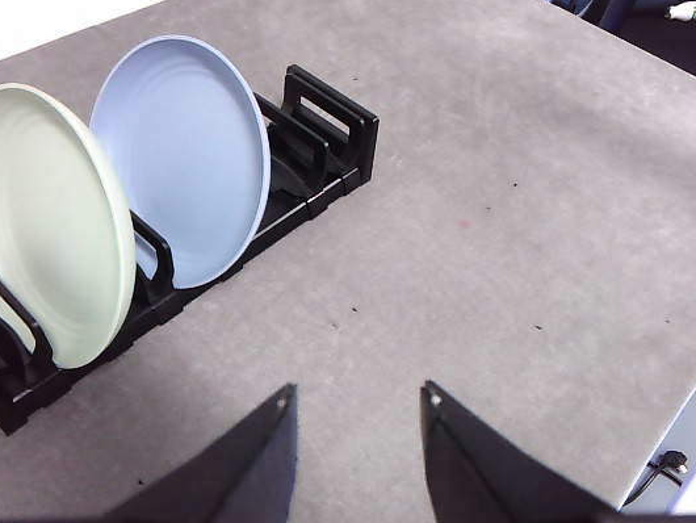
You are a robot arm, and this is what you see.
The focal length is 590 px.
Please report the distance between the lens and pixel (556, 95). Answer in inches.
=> 29.8 in from the camera.
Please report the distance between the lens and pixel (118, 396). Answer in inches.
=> 18.0 in from the camera.
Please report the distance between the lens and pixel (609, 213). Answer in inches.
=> 24.7 in from the camera.
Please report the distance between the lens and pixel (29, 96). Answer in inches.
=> 16.1 in from the camera.
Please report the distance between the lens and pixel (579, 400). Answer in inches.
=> 19.0 in from the camera.
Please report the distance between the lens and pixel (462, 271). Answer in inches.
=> 22.1 in from the camera.
